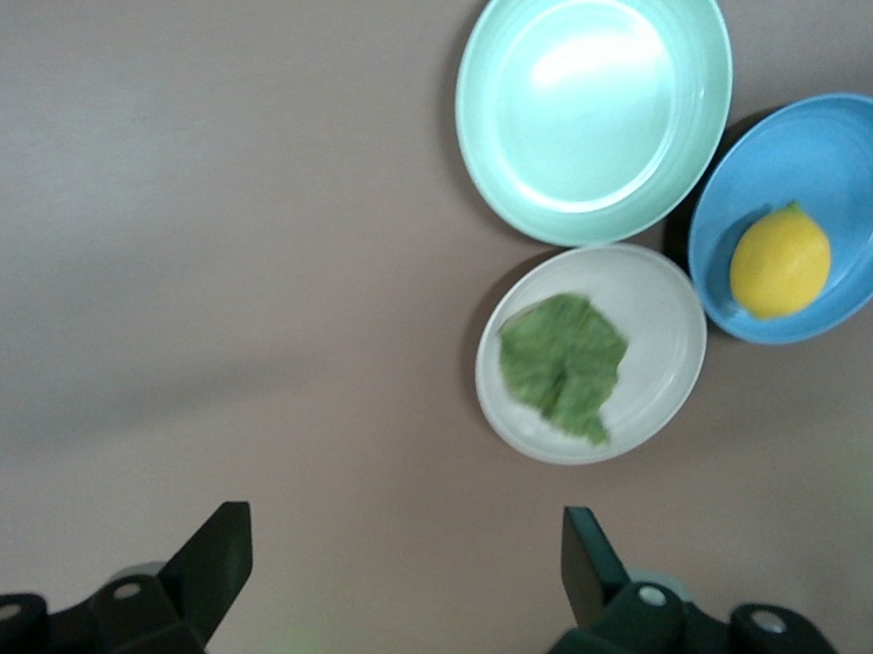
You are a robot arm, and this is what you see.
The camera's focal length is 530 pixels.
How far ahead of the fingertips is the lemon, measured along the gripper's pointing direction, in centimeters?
23.9cm forward.
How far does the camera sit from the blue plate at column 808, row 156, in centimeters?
41.6cm from the camera.
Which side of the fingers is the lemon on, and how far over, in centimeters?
Approximately 26.5cm to the right.
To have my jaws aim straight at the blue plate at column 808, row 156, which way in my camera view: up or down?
Move up in the image.
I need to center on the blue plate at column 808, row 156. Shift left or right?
The blue plate at column 808, row 156? right.
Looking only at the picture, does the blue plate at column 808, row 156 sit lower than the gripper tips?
No.
